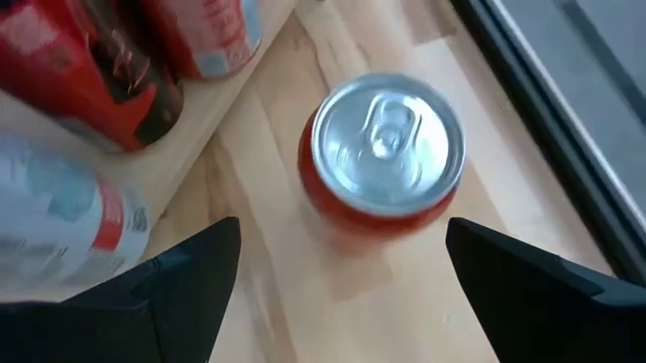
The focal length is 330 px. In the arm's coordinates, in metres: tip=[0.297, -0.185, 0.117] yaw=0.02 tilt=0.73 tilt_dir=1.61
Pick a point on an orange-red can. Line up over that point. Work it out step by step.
Orange-red can: pixel (384, 160)
Spot straight below the gripper: (349, 241)
Error right in the image ≈ 0.012 m
Error up in the image ≈ 0.025 m
Image right, in the arm's axes = (cos(yaw), sin(yaw)) = (cos(0.02), sin(0.02)) = (1.000, 0.020)
Image up, in the arm's axes = (-sin(yaw), cos(yaw)) = (-0.020, 1.000)
Move = error right × image right + error up × image up = 0.012 × (1.000, 0.020) + 0.025 × (-0.020, 1.000) = (0.011, 0.025) m
Target = tip + move = (0.297, -0.185) + (0.011, 0.025) = (0.308, -0.160) m
Distance to move = √(0.011² + 0.025²) = 0.027 m
Lined up to begin with (within 0.02 m)? 0.027 ≥ 0.02, so no
